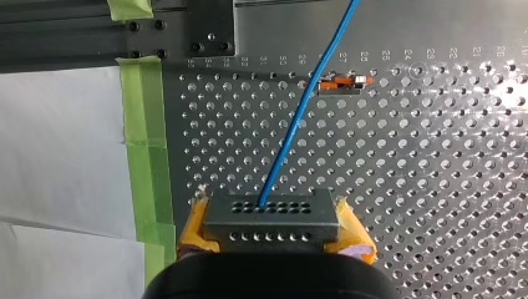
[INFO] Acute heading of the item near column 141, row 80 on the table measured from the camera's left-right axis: 88°
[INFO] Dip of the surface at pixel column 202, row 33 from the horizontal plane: 2°
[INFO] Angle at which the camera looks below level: 74°
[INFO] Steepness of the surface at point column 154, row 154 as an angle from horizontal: 0°
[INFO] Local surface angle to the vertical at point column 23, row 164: 87°
